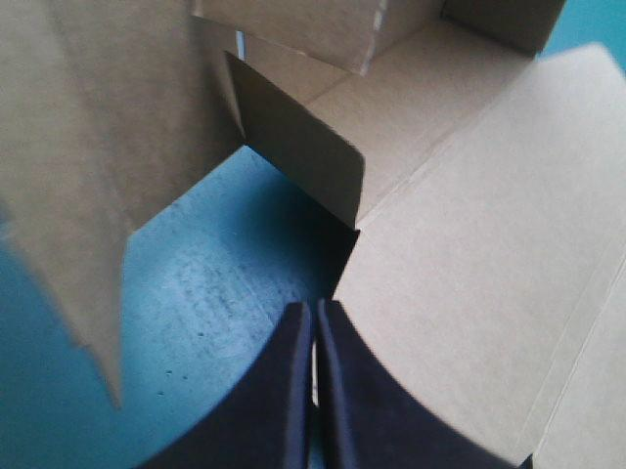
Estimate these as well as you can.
**what is distance of the spot at pixel [173, 356] to the camera
I need it in centimetres.**
Approximately 31.8 centimeters

**From the camera's point of view, how much farther is the spot at pixel [74, 378] than the spot at pixel [338, 353], in centimetres?**
Approximately 21.0 centimeters

**Need to know the nearer one: the spot at pixel [122, 430] or the spot at pixel [227, 425].**
The spot at pixel [227, 425]

**Along the viewing direction, how far away is the spot at pixel [500, 53], in centimetres?**
Approximately 46.8 centimeters

